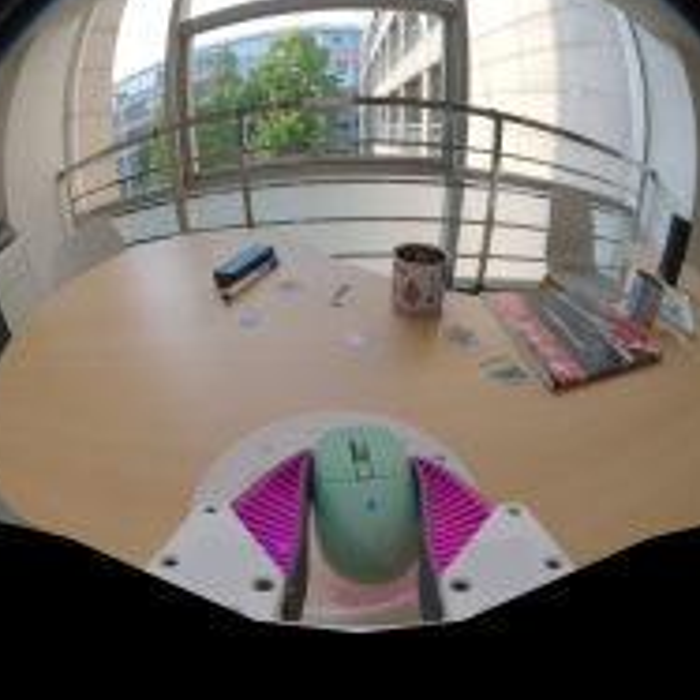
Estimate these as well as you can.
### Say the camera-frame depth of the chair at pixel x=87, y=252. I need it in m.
Roughly 0.890 m.

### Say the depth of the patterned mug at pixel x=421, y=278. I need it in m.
Roughly 0.380 m.

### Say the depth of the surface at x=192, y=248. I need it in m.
Roughly 0.686 m.

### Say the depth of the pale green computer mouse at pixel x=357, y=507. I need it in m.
Roughly 0.121 m.

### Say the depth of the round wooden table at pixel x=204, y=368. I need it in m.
Roughly 0.360 m.

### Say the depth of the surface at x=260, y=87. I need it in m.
Roughly 1.191 m.

